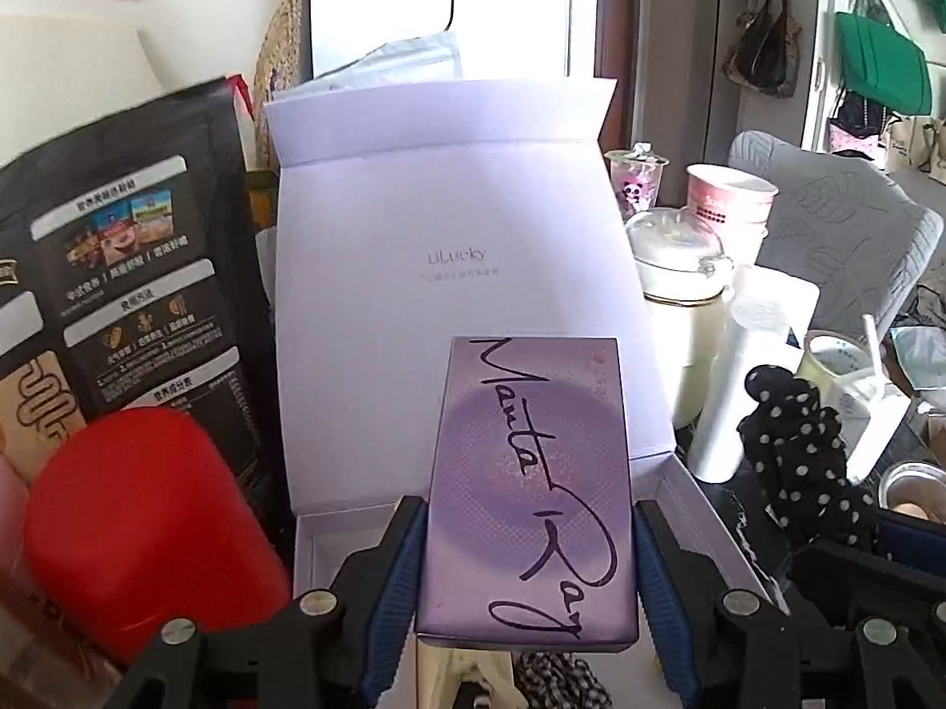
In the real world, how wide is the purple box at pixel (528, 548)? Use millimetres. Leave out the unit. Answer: 49
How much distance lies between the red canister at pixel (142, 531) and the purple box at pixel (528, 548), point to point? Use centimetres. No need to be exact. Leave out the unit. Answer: 13
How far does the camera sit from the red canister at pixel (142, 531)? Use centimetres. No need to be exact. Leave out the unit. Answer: 12
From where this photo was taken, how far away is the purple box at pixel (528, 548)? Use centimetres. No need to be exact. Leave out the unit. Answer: 11
